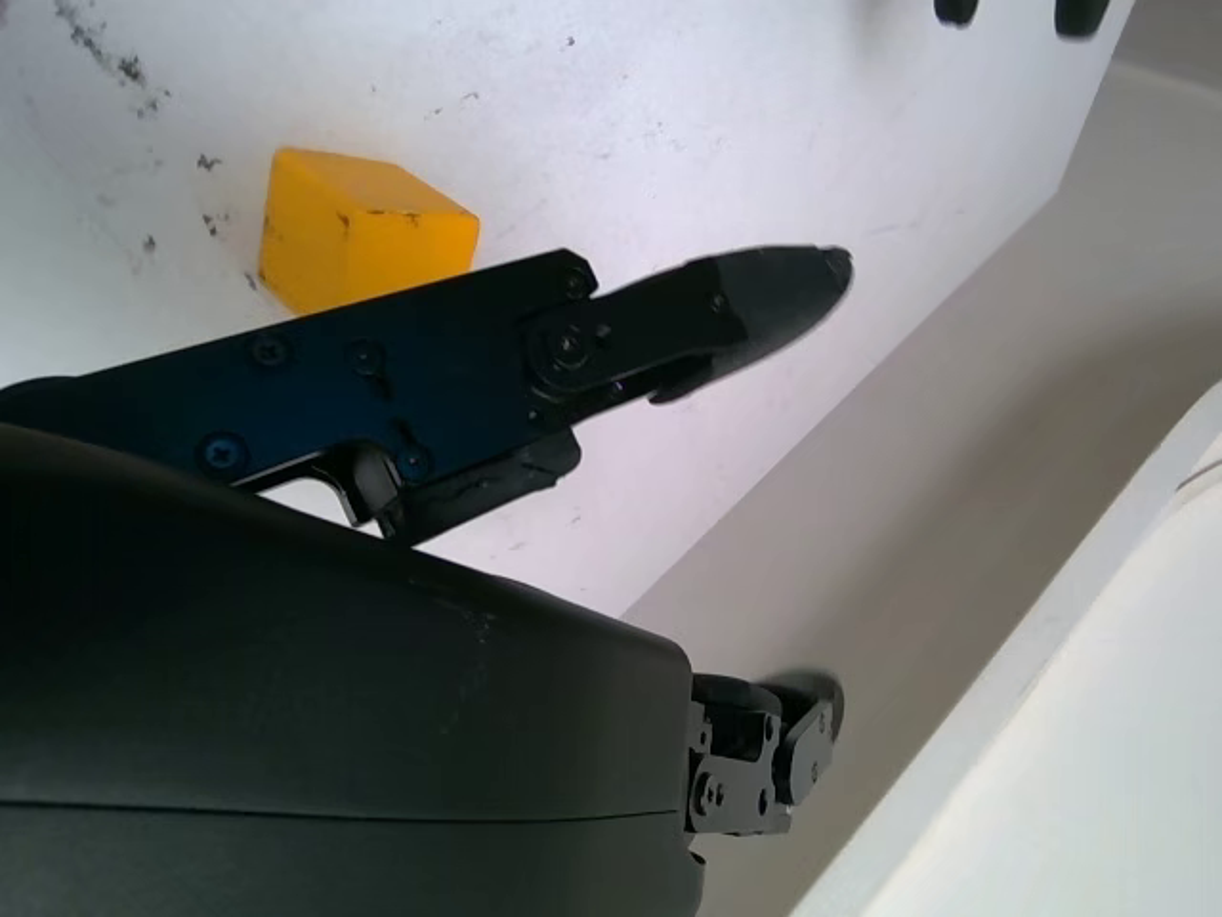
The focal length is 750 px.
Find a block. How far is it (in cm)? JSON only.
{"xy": [361, 228], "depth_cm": 21.9}
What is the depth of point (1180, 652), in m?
0.712
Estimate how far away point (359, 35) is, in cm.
23.5
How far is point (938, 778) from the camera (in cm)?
60.1
